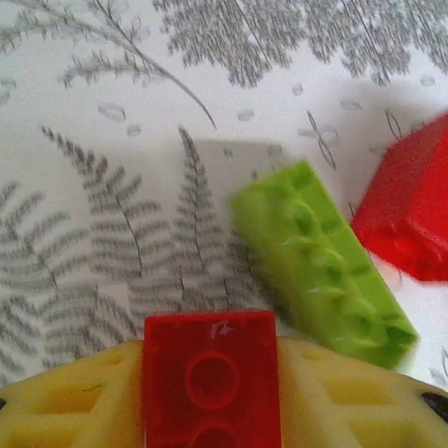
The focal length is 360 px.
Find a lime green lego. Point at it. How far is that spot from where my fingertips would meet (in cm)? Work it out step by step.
Where the fingertips would meet: pixel (211, 357), depth ≈ 9.4 cm
Lime green lego: pixel (330, 288), depth ≈ 10.2 cm
Forward = object depth - fingertip depth = 10.2 - 9.4 = 0.8 cm
Right of the fingertips ≈ 3.4 cm
Down from the fingertips ≈ -1.6 cm
Distance = √(forward² + right² + down²) = √(0.8² + 3.4² + (-1.6)²) = 3.8 cm
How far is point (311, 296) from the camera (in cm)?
10.1
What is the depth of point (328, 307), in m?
0.101
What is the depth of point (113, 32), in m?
0.122
